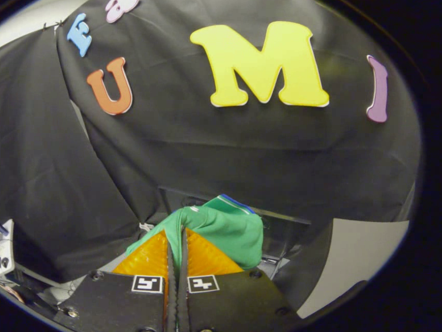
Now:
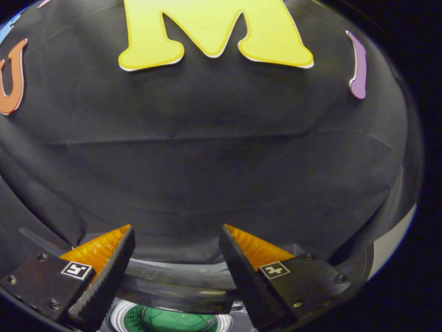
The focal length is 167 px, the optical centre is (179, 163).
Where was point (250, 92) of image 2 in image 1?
[285, 123]
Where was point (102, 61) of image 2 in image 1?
[198, 95]
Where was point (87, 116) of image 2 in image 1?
[187, 127]
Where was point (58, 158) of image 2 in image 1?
[157, 150]
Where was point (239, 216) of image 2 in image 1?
[277, 203]
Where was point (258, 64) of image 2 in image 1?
[291, 105]
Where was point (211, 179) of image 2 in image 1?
[260, 173]
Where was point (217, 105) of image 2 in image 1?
[266, 130]
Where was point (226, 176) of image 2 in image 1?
[269, 172]
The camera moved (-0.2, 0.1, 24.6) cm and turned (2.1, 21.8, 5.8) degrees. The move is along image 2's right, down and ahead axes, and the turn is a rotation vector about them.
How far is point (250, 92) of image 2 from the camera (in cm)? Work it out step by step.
Match in image 1: (285, 123)
Lens distortion: too large to triangulate
Estimated depth ≈ 24.9 cm
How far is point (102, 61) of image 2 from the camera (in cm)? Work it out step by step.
Match in image 1: (198, 95)
Lens distortion: too large to triangulate
Estimated depth ≈ 23.4 cm
